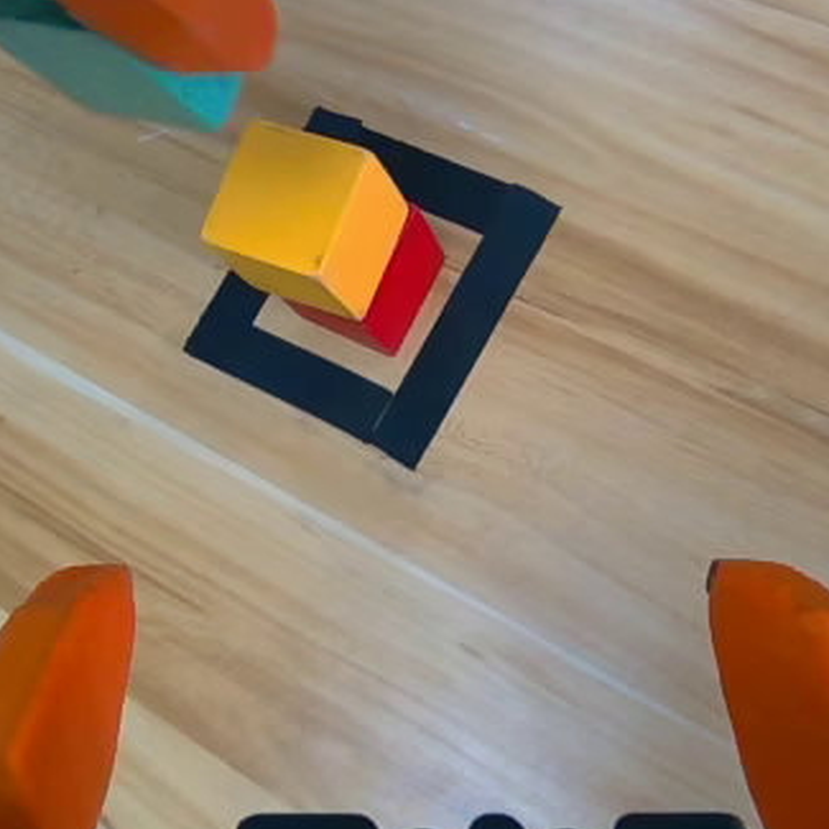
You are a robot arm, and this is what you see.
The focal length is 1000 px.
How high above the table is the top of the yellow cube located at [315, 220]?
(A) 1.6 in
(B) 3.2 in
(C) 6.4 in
B

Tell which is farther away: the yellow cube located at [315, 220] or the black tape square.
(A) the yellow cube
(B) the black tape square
B

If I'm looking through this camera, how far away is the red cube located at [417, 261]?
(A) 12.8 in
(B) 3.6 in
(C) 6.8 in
A

